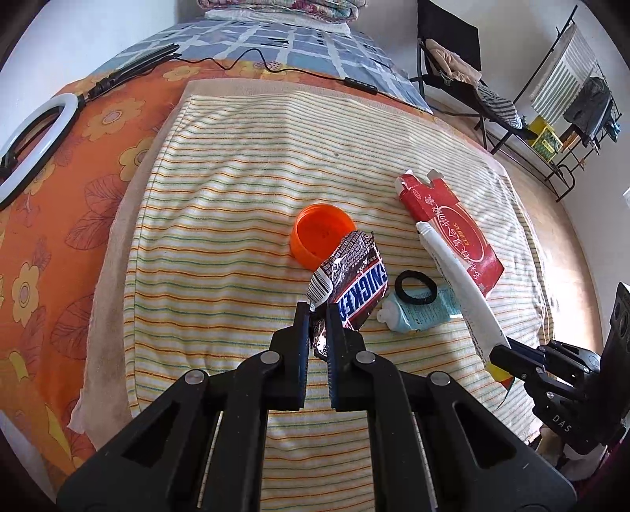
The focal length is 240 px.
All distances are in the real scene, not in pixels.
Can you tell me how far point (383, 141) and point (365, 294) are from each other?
0.723 ft

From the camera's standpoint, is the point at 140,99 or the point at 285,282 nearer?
the point at 285,282

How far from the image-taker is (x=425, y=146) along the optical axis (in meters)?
0.308

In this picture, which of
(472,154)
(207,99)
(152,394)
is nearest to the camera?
(152,394)

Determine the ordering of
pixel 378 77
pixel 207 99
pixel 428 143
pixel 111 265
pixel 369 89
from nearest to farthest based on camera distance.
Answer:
pixel 111 265 → pixel 207 99 → pixel 428 143 → pixel 369 89 → pixel 378 77

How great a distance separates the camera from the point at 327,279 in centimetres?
12.3

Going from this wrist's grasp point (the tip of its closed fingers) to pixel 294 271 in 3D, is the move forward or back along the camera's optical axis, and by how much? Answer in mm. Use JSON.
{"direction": "forward", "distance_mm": 39}

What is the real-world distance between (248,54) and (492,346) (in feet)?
2.218

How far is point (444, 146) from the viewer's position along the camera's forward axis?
1.086 feet

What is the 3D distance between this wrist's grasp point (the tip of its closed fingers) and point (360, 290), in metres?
0.028

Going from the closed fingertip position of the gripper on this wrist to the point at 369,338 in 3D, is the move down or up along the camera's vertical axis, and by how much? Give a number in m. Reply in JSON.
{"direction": "down", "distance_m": 0.030}

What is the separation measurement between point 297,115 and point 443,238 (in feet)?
0.671

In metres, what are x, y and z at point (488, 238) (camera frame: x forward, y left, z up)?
(0.258, -0.224, 0.013)

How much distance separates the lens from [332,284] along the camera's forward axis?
4.86 inches

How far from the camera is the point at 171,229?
0.157 m

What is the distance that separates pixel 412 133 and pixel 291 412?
1.194ft

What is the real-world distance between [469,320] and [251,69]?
474 millimetres

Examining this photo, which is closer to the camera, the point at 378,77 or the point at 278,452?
the point at 278,452

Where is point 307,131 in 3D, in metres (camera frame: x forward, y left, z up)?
(0.240, 0.009, 0.126)

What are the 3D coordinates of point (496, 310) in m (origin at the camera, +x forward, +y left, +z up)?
(0.211, -0.204, -0.071)

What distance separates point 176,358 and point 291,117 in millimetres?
253

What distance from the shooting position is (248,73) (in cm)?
31.9

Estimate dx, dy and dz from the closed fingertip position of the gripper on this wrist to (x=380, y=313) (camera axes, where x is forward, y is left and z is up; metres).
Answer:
(0.035, -0.047, -0.012)

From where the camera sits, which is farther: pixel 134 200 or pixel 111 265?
pixel 134 200

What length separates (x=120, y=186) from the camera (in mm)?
174

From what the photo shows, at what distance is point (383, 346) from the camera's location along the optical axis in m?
0.162

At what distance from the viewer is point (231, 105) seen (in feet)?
0.787
